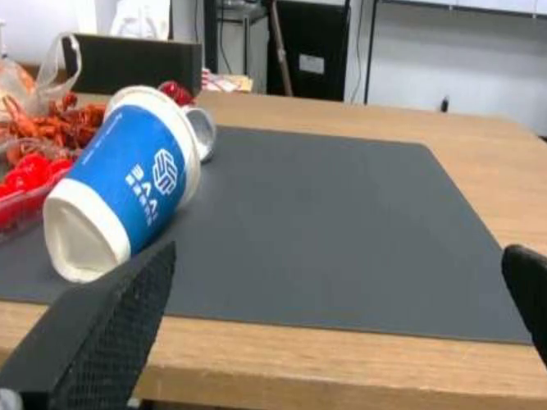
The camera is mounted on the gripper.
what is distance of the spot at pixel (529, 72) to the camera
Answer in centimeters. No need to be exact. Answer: 268 centimeters
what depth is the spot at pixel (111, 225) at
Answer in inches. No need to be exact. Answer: 10 inches
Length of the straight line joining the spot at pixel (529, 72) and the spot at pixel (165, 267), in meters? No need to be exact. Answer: 3.23 meters
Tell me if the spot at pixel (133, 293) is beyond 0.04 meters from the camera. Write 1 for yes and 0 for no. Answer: 1
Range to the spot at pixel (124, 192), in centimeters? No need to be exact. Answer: 27 centimeters
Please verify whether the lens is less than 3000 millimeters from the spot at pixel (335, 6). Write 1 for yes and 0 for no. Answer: 1
